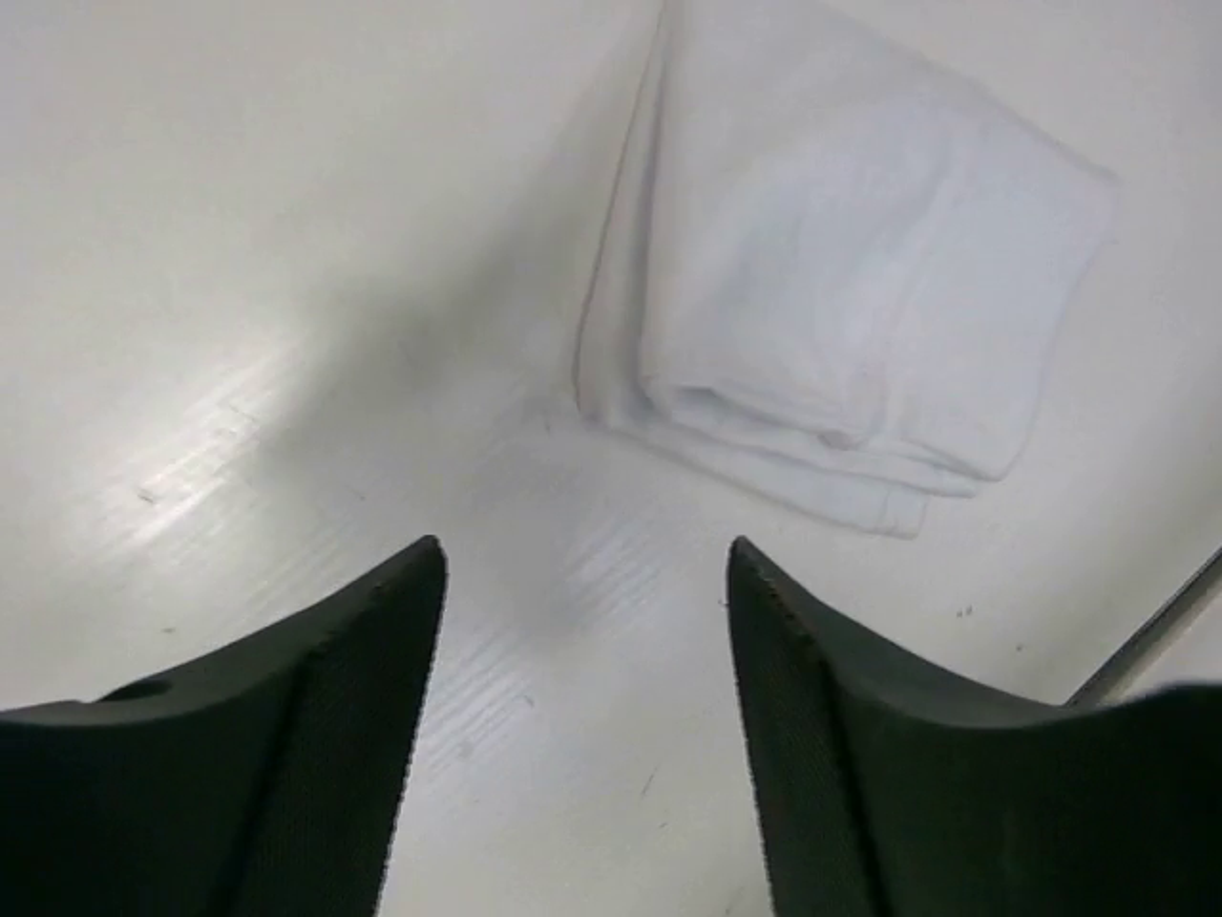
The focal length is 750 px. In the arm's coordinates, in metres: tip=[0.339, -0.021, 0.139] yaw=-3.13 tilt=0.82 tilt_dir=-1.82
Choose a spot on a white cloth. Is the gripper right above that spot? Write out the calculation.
White cloth: at (850, 249)
Spot straight below the gripper: (502, 478)
Offset right in the image ≈ 0.125 m
Offset up in the image ≈ 0.083 m
Image right, in the arm's axes = (cos(yaw), sin(yaw)) = (cos(-3.13), sin(-3.13)) = (-1.000, -0.012)
Image up, in the arm's axes = (-sin(yaw), cos(yaw)) = (0.012, -1.000)
Move = offset right * image right + offset up * image up = 0.125 * (-1.000, -0.012) + 0.083 * (0.012, -1.000) = (-0.124, -0.085) m
Target = tip + move = (0.339, -0.021) + (-0.124, -0.085) = (0.215, -0.106) m
Length of the move = sqrt((-0.124)^2 + (-0.085)^2) = 0.150 m
Lined up (within 0.02 m)? 0.150 >= 0.02, so no
